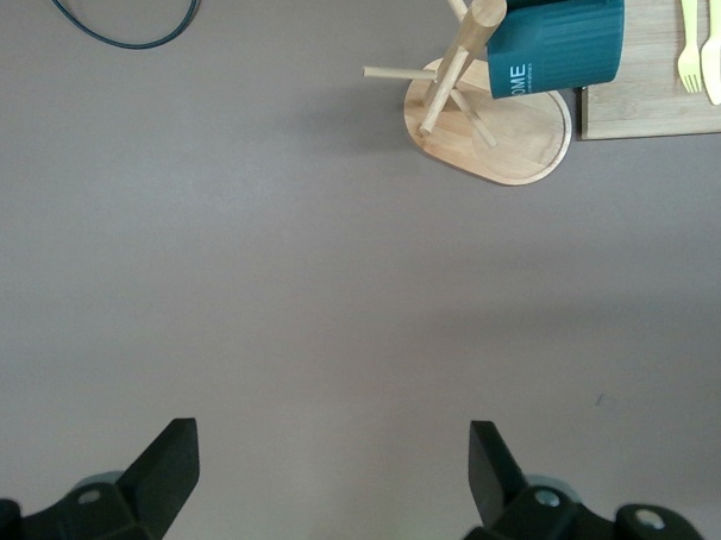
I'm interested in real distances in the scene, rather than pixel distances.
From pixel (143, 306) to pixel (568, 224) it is 23 in.
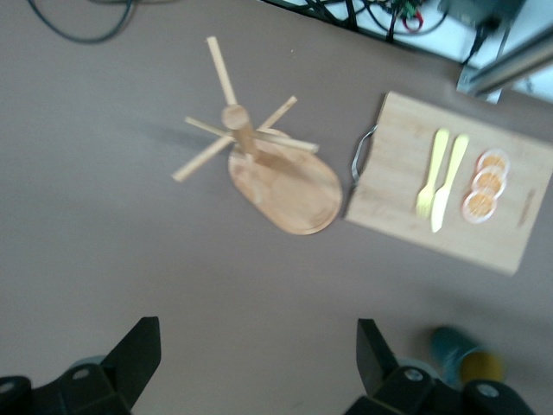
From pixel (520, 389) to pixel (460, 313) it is 7 in.
